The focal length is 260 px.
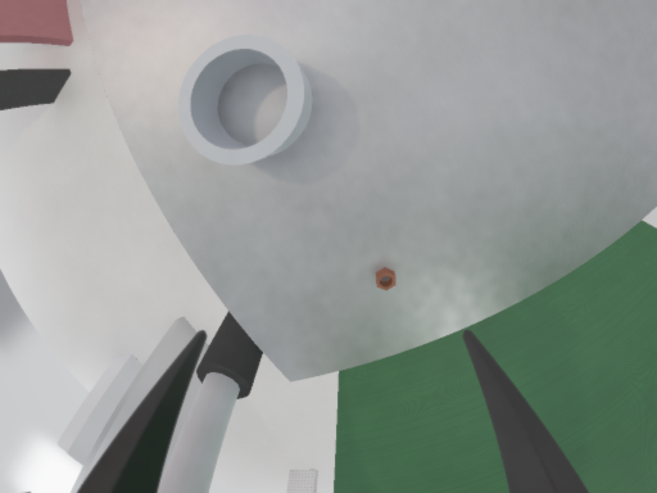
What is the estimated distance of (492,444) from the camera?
0.260m

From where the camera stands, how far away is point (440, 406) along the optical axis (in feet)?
1.216

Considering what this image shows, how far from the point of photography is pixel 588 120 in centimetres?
16.7

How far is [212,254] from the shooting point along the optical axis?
0.865ft

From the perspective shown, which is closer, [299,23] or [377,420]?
[299,23]

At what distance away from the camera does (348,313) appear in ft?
0.937

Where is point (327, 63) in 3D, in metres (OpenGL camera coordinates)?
(-0.001, 0.153, -0.182)

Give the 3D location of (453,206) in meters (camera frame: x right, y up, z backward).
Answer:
(0.119, 0.039, -0.227)

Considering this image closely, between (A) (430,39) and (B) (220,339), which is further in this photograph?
(B) (220,339)

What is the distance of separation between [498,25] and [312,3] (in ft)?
0.577

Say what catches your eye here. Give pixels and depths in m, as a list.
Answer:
- nut [385,283]: 0.263 m

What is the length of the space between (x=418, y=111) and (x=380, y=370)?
1.634 ft

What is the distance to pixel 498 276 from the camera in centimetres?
25.7

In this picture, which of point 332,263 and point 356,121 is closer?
point 356,121

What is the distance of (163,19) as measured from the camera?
0.155m

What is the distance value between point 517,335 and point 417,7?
1.788 ft

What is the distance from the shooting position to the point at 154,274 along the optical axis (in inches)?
46.86

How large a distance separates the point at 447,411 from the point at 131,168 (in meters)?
1.439
